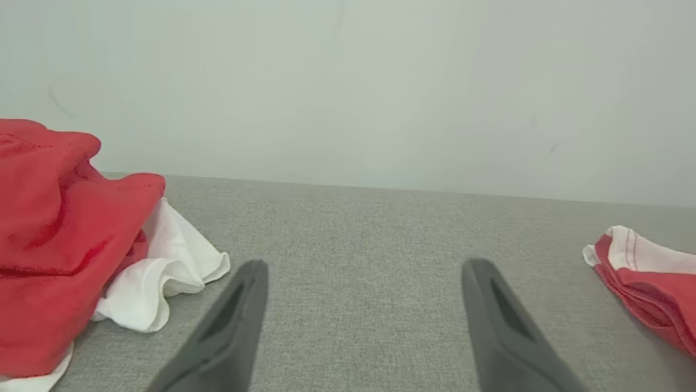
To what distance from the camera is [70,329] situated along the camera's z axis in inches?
8.80

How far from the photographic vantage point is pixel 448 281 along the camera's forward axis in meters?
0.29

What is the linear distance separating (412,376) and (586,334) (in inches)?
4.20

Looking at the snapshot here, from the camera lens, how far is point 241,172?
613 mm

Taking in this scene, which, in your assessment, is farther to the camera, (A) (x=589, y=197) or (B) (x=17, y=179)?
(A) (x=589, y=197)

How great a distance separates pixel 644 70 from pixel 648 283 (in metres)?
0.40

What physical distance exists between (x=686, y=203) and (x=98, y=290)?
2.280 feet

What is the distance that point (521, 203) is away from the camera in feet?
1.40

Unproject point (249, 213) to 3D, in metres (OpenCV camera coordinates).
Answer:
(-0.074, 0.014, 0.373)

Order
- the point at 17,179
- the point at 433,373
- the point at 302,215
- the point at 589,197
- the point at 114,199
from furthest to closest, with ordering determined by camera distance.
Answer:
1. the point at 589,197
2. the point at 302,215
3. the point at 114,199
4. the point at 17,179
5. the point at 433,373

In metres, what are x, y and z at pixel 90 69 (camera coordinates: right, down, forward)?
(-0.288, -0.141, 0.566)

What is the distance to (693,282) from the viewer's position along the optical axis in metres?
0.27

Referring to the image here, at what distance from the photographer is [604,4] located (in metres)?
0.54

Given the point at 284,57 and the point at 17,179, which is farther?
the point at 284,57

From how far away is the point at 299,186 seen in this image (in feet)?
1.46

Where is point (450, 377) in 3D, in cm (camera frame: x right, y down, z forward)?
(5.0, 8.7, 22.2)

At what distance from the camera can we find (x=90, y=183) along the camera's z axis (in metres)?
0.30

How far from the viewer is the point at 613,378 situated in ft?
0.74

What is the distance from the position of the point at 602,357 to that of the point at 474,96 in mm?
392

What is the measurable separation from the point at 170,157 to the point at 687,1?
24.12 inches

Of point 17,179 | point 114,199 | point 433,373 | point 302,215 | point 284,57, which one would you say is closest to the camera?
point 433,373

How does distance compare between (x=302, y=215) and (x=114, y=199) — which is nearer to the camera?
(x=114, y=199)

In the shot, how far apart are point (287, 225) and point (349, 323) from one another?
4.70 inches
